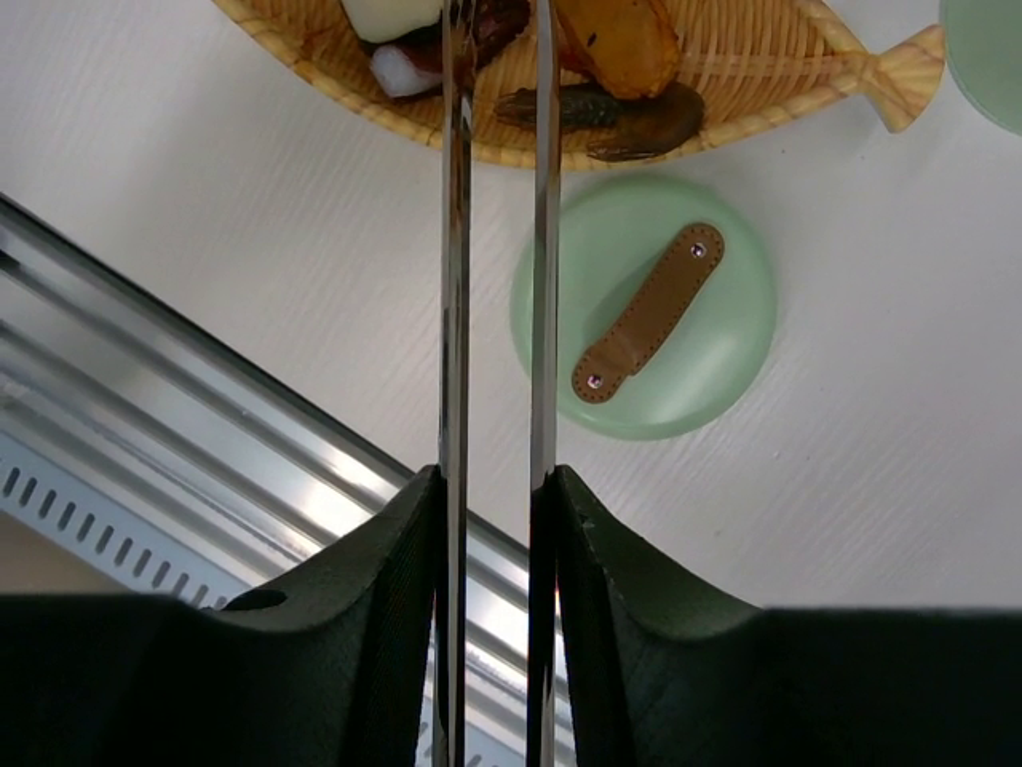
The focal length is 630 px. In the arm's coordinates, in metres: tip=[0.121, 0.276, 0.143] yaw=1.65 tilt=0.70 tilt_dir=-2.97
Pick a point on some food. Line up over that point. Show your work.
Food: pixel (615, 39)
Spot straight below the gripper: (522, 380)
Error right in the picture: about 0.032 m
Error up in the picture: about 0.127 m
Picture right, in the arm's axes = (cos(yaw), sin(yaw)) = (cos(1.65), sin(1.65)) = (-0.079, 0.997)
Picture up, in the arm's axes = (-sin(yaw), cos(yaw)) = (-0.997, -0.079)
Move = error right * picture right + error up * picture up = 0.032 * (-0.079, 0.997) + 0.127 * (-0.997, -0.079) = (-0.129, 0.022) m
Goal = tip + move = (0.121, 0.276) + (-0.129, 0.022) = (-0.008, 0.298) m
Distance to move = sqrt((-0.129)^2 + 0.022^2) = 0.131 m
Lined up to begin with (within 0.02 m)? 0.131 >= 0.02, so no
